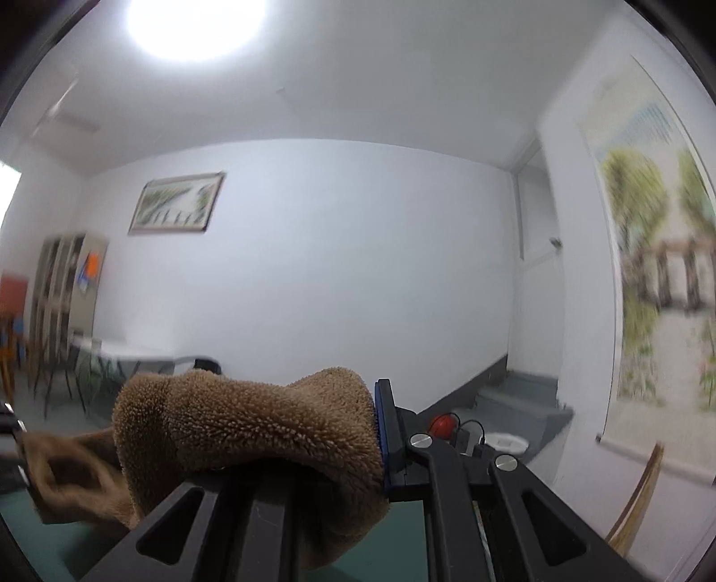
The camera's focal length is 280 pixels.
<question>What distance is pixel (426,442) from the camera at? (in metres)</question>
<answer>0.08m</answer>
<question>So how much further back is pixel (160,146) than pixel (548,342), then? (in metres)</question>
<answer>0.61m</answer>
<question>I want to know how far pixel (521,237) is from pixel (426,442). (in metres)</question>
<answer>2.65m</answer>
